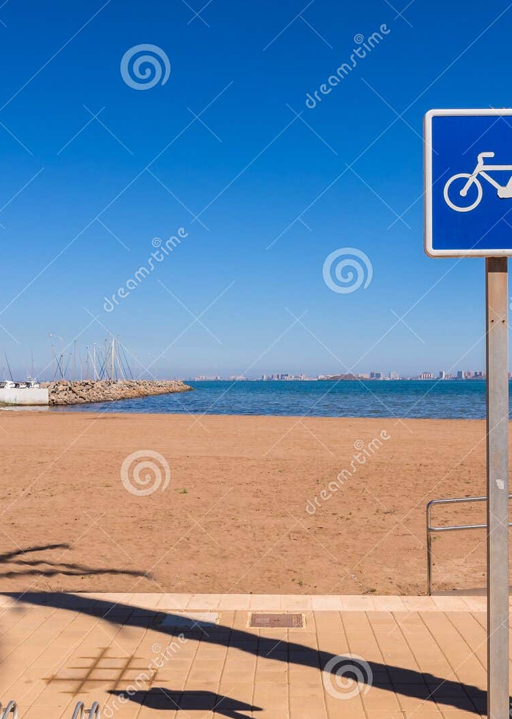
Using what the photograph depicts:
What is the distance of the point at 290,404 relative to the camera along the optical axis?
62625mm

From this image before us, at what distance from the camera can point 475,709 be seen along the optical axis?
4.70 metres

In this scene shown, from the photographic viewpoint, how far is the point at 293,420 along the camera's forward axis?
38.9 metres

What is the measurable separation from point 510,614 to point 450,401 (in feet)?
188

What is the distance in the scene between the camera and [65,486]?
49.4 ft

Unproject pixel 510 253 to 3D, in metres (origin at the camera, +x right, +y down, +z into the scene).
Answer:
(1.24, -0.51, 3.56)

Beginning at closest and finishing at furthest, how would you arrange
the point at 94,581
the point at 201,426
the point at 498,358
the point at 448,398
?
the point at 498,358 < the point at 94,581 < the point at 201,426 < the point at 448,398

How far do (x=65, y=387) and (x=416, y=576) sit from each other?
238ft

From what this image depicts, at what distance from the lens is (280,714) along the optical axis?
466cm

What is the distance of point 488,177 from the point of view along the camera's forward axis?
3.60 m

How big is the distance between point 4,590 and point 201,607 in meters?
2.47

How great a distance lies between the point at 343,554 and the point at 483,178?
23.0 ft

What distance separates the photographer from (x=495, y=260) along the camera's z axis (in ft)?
11.9

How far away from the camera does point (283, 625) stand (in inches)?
250

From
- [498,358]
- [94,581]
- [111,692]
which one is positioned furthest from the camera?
[94,581]

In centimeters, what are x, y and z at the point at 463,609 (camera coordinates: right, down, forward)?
(193, 233, 667)

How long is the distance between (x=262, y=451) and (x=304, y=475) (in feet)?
17.9

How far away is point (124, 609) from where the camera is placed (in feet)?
22.3

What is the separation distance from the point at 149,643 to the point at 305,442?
1988cm

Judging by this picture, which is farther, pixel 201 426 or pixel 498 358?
pixel 201 426

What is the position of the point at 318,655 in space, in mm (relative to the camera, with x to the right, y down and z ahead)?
(493, 2346, 5667)

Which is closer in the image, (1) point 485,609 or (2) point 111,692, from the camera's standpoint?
(2) point 111,692

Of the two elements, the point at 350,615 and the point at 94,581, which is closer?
the point at 350,615
